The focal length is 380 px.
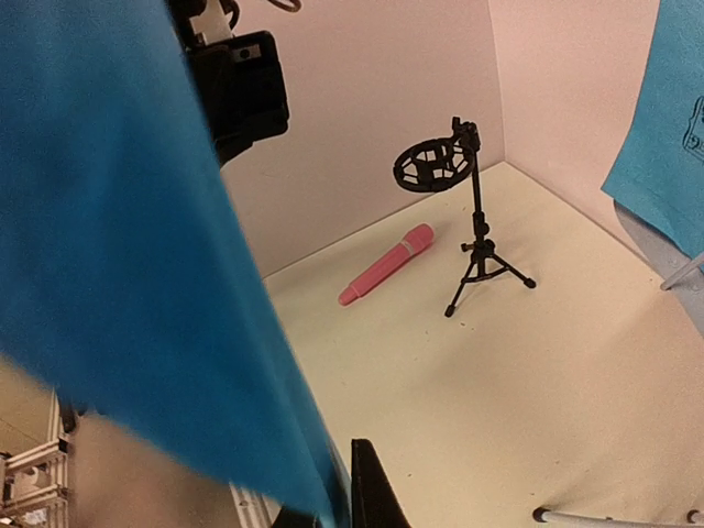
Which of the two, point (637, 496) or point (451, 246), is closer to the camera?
point (637, 496)

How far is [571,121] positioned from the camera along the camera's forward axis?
2.014 ft

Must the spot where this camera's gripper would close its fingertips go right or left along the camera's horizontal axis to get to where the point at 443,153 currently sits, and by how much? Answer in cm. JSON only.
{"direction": "right", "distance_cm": 12.1}

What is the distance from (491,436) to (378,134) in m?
0.58

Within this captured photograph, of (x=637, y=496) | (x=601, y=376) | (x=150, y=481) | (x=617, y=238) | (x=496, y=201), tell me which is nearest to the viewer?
(x=637, y=496)

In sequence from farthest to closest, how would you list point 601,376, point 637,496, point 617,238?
1. point 617,238
2. point 601,376
3. point 637,496

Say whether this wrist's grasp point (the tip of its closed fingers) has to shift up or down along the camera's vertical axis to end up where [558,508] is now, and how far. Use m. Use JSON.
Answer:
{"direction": "down", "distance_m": 0.264}

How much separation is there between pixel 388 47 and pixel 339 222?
0.38 m

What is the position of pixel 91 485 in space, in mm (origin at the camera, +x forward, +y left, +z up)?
(551, 506, -443)

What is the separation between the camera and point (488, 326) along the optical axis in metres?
0.59

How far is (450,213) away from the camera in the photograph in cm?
80.7

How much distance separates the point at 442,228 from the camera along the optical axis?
2.575 feet

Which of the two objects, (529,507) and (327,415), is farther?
(327,415)

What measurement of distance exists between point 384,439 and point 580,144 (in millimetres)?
650

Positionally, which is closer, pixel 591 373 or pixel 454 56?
pixel 591 373

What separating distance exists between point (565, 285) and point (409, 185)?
38.3 centimetres

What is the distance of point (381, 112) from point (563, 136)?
38.3 centimetres

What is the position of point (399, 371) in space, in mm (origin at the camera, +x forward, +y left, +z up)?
(587, -89, -171)

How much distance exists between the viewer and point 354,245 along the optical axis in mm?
825

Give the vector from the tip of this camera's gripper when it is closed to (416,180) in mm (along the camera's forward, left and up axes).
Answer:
(350, -87, 153)

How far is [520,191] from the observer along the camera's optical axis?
793 millimetres

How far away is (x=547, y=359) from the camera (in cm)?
51.8

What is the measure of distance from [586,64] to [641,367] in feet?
1.69

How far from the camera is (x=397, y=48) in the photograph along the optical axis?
634 mm

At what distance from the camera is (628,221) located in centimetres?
12.6

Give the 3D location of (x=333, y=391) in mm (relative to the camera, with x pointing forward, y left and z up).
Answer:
(596, 17, -206)

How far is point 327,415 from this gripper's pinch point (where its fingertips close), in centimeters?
51.2
